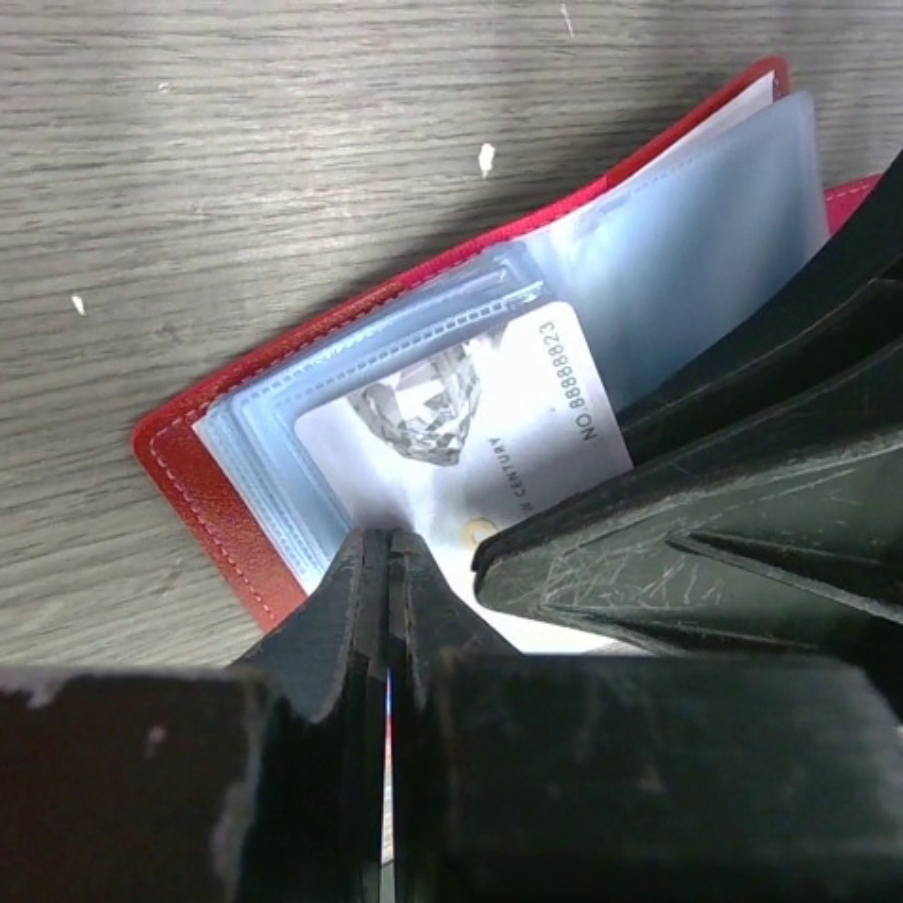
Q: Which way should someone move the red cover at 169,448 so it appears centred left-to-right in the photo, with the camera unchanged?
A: right
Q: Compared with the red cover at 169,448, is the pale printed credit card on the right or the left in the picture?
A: right
